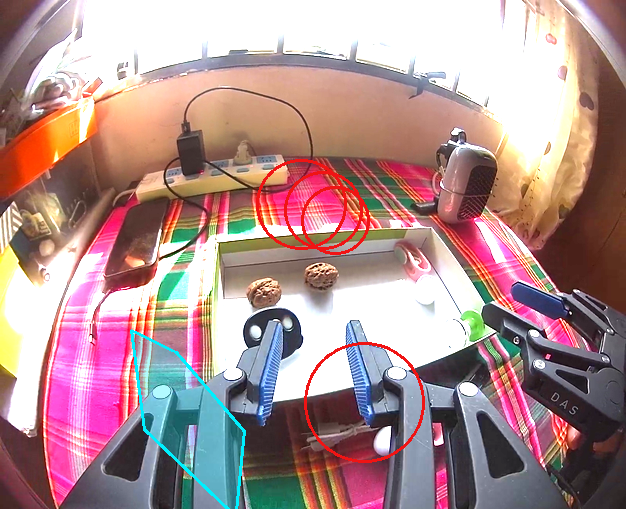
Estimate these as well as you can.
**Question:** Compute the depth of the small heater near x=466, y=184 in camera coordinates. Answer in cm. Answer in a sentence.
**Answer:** Relative to the camera, the small heater near x=466, y=184 sits at a depth of 28.2 cm.

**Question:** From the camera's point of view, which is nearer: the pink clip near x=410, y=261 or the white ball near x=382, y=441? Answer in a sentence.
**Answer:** Between the pink clip near x=410, y=261 and the white ball near x=382, y=441, the one more in the foreground is the white ball.

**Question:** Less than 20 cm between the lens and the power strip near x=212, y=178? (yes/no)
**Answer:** no

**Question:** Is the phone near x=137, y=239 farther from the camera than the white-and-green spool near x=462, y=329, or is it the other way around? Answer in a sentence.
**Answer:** Of the phone near x=137, y=239 and the white-and-green spool near x=462, y=329, the more remote from the camera is the phone.

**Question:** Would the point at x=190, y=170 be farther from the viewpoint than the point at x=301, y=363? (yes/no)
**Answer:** yes

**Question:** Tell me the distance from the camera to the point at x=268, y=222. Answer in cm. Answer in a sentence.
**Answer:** The distance between the lens and the point at x=268, y=222 is 29.2 cm.

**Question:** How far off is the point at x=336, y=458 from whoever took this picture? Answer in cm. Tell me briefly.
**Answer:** The point at x=336, y=458 is at a depth of 12.9 cm.

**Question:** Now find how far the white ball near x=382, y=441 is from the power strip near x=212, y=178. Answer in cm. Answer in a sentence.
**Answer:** The white ball near x=382, y=441 lies at a distance from the power strip near x=212, y=178 of about 38.0 cm.

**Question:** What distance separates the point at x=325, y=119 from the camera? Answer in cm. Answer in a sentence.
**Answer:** The camera's distance to the point at x=325, y=119 comes out to 41.7 cm.

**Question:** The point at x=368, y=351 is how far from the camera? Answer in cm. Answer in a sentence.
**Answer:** In camera coordinates, the point at x=368, y=351 has a depth of 9.1 cm.

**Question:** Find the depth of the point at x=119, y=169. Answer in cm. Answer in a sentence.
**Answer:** From the lens, the point at x=119, y=169 is about 35.0 cm away.

